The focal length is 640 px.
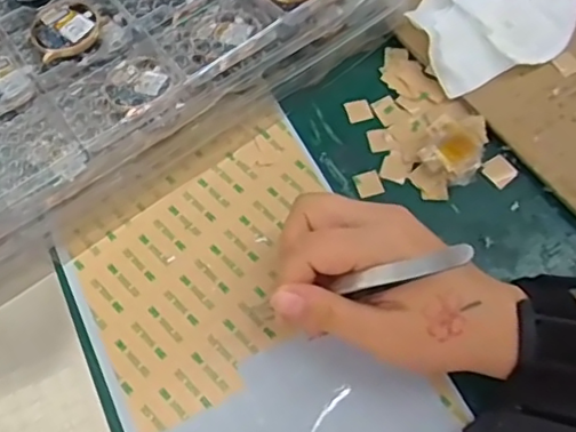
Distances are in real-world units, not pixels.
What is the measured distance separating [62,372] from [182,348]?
0.069m

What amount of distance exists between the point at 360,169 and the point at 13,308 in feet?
0.753

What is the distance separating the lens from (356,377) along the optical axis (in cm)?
37.5

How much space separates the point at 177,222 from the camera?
0.396 metres

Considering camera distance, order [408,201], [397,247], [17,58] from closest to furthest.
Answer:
[397,247], [17,58], [408,201]

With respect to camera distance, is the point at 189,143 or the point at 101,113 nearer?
the point at 101,113

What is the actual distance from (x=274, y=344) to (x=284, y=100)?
0.159 m

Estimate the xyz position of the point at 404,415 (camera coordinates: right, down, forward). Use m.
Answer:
(0.056, 0.102, 0.371)

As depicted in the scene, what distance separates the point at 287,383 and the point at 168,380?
65 millimetres

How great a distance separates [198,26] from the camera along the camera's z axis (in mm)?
392

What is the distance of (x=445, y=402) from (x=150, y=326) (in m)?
0.162

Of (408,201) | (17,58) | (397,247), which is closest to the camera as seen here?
(397,247)

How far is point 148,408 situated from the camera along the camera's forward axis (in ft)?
1.174

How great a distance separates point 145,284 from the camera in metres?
0.380

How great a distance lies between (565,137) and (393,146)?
102 millimetres

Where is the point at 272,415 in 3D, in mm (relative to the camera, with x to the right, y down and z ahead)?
(-11, 105, 365)

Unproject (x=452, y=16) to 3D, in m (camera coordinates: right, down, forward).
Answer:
(0.106, -0.133, 0.443)

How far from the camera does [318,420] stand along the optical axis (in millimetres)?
366

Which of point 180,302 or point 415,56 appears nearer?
point 180,302

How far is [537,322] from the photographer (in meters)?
0.341

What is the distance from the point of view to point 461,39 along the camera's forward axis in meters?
0.439

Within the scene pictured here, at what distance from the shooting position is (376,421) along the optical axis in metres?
0.369

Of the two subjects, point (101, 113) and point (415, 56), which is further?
point (415, 56)
